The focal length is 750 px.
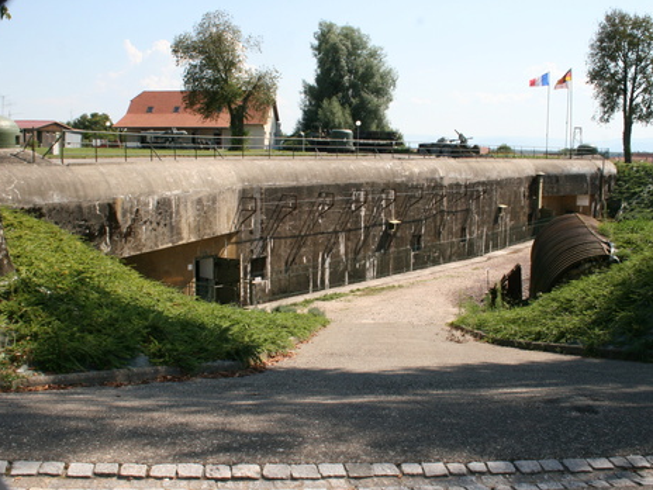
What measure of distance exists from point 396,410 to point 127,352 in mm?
4076

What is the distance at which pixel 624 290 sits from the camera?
13.2m

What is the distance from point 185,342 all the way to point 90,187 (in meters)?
5.82

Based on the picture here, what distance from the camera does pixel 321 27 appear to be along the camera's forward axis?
2208 inches

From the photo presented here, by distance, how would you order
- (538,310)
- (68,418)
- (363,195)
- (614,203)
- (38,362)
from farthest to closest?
(614,203) > (363,195) > (538,310) > (38,362) > (68,418)

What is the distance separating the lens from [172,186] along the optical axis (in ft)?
55.9

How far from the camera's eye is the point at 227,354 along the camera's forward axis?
34.0 feet

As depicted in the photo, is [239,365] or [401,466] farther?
[239,365]

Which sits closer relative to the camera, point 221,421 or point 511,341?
point 221,421

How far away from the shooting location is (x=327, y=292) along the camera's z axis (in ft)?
75.8

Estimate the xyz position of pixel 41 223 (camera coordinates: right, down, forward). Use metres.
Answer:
(-4.93, -0.38, 12.97)

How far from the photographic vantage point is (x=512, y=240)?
35224 millimetres

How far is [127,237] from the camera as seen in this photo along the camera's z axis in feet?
50.8

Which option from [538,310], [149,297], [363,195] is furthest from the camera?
[363,195]

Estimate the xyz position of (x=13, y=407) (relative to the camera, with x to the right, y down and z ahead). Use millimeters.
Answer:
(-2664, 1382, 6392)

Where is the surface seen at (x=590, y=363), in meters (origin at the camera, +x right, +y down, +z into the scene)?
(3.82, 1.72, 10.96)

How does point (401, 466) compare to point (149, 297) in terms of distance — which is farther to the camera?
point (149, 297)

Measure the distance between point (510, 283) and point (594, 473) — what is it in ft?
49.3

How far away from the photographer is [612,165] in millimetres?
44687

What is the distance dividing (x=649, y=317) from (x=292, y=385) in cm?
641

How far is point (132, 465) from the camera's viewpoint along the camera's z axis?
492 centimetres

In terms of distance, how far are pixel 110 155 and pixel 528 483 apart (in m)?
19.3

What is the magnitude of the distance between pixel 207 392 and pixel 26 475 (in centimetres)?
342
